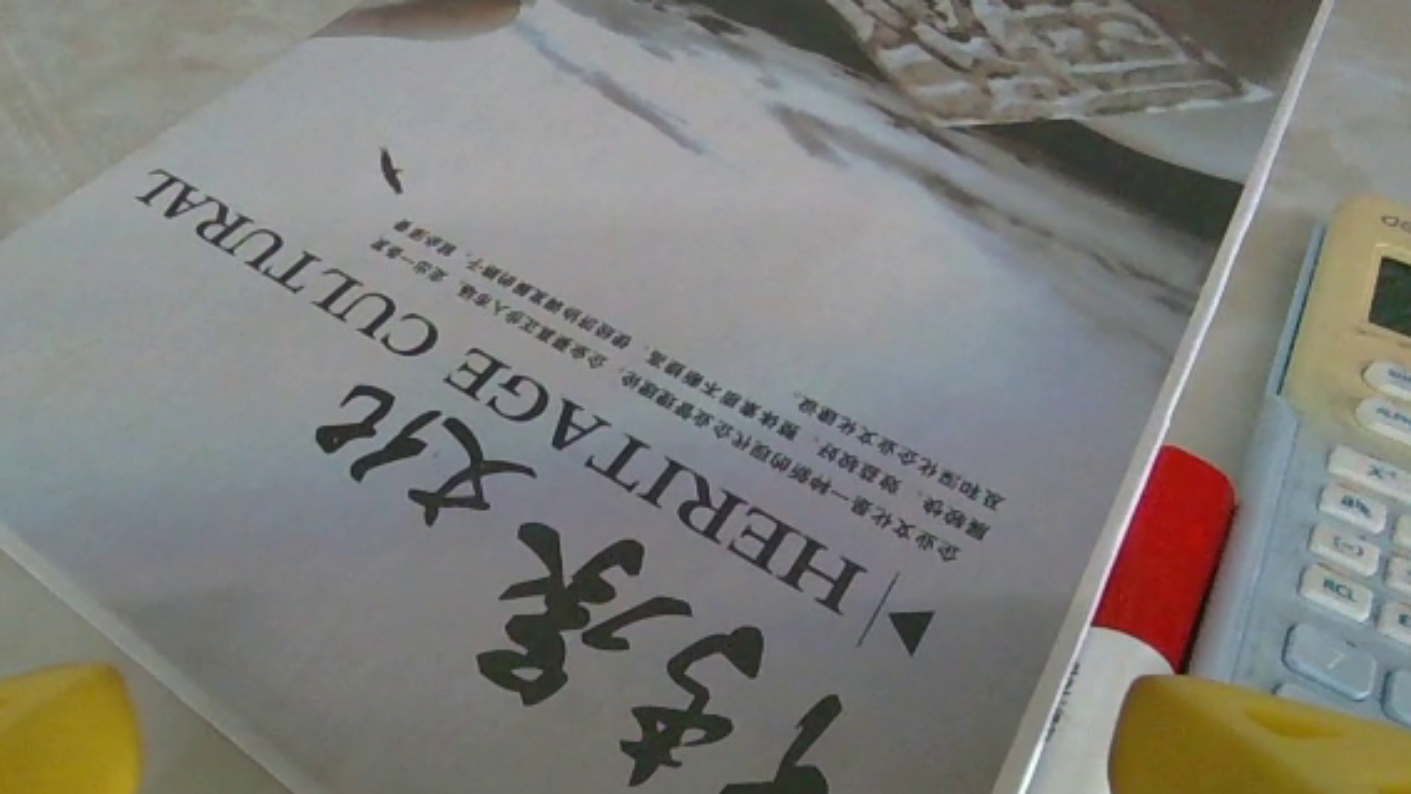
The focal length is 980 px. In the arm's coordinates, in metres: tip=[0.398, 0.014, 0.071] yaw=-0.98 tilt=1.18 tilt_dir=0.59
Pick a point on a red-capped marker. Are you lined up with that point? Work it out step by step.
Red-capped marker: at (1153, 556)
Where the gripper would land if lowered straight down: (619, 785)
Offset right in the picture ≈ 0.084 m
Offset up in the picture ≈ 0.042 m
Picture right, in the arm's axes = (cos(yaw), sin(yaw)) = (cos(-0.98), sin(-0.98)) = (0.557, -0.830)
Picture up, in the arm's axes = (-sin(yaw), cos(yaw)) = (0.830, 0.557)
Move = offset right · picture right + offset up · picture up = 0.084 · (0.557, -0.830) + 0.042 · (0.830, 0.557) = (0.082, -0.046) m
Target = tip + move = (0.398, 0.014) + (0.082, -0.046) = (0.480, -0.032) m
Length of the move = √(0.082² + (-0.046)²) = 0.094 m
Lined up (within 0.02 m)? 0.094 ≥ 0.02, so no
